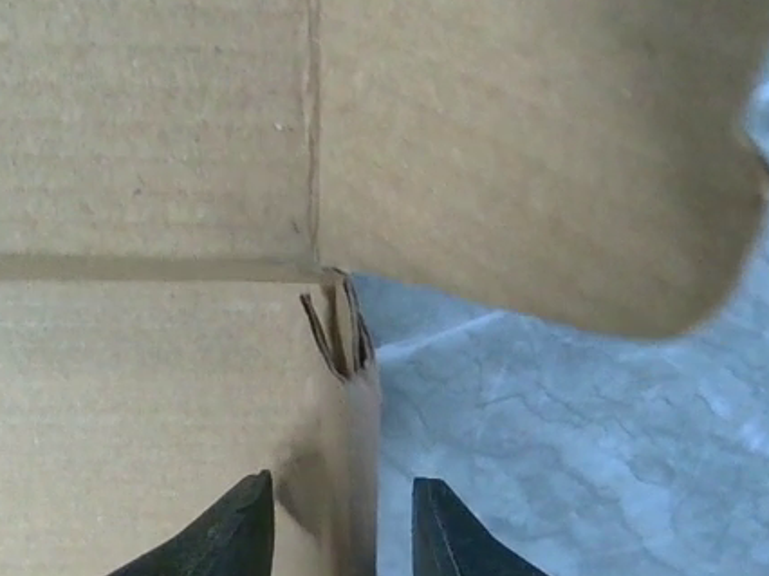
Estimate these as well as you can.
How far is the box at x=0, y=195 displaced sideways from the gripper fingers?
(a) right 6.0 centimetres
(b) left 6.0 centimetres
(b)

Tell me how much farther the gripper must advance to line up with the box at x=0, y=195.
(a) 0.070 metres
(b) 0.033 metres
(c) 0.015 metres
(b)

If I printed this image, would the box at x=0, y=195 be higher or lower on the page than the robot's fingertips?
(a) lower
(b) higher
(b)

